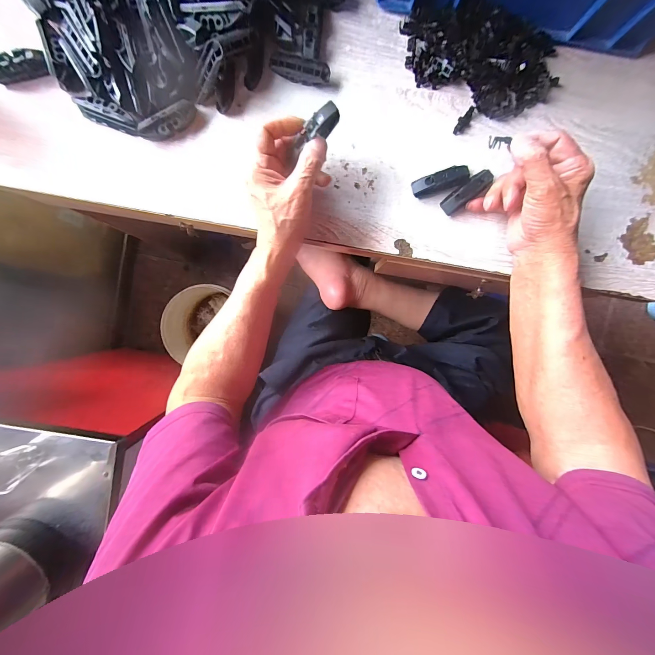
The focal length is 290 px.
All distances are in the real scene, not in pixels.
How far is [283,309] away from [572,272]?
21.52 inches

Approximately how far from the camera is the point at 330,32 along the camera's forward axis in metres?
0.355

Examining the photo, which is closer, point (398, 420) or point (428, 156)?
point (398, 420)

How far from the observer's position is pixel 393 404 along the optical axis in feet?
1.118

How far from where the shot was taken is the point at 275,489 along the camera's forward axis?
0.222 m

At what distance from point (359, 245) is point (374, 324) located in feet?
2.716

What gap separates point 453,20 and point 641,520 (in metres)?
0.522

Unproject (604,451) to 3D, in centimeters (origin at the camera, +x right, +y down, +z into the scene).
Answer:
(25.7, 11.5, 27.1)

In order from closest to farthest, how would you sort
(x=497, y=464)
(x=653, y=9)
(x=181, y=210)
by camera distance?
(x=497, y=464)
(x=653, y=9)
(x=181, y=210)

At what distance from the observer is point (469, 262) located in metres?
0.374

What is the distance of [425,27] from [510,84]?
0.121 m

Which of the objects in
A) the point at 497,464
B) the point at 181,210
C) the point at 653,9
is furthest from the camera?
the point at 181,210

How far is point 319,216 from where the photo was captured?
36.8 cm

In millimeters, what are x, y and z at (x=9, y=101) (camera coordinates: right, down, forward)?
(-390, -277, 359)

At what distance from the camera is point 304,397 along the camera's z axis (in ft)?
1.304

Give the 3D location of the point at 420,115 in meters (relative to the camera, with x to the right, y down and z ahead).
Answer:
(0.117, -0.265, 0.366)

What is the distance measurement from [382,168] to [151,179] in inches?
14.76

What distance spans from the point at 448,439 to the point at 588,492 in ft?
0.375

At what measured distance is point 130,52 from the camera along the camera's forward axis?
315mm

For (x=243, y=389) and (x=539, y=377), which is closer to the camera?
(x=539, y=377)

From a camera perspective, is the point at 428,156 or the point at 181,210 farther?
the point at 181,210

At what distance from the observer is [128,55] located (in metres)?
0.316

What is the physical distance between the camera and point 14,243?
79.7 centimetres
